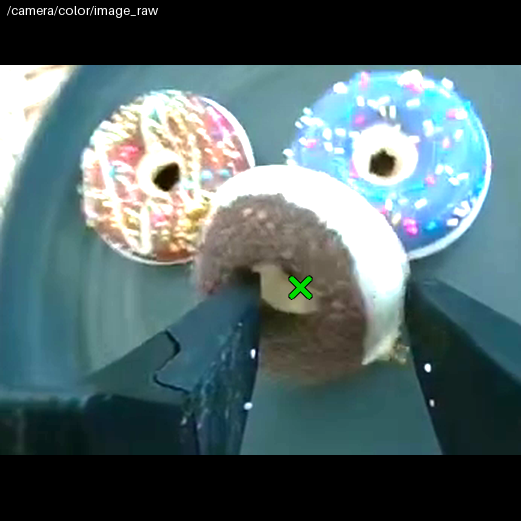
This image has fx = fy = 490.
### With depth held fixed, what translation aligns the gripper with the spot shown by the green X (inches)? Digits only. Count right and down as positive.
[-0.2, -0.3]

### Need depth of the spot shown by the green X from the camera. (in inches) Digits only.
3.9

